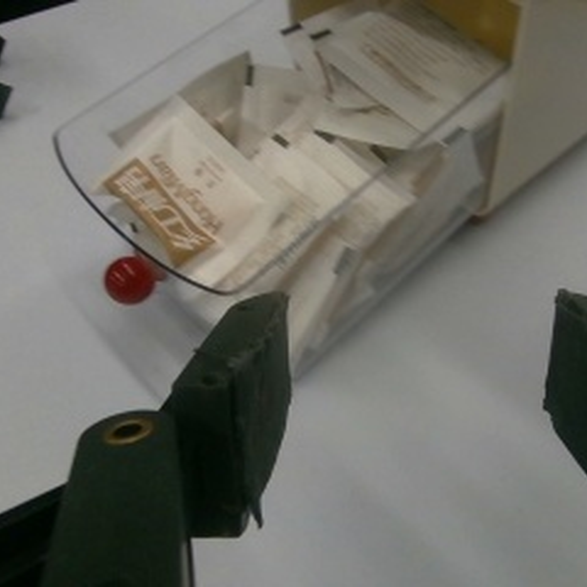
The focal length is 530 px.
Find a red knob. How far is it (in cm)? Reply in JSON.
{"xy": [128, 275], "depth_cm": 18.1}
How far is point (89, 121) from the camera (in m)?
0.203
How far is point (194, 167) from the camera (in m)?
0.192
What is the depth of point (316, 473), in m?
0.172
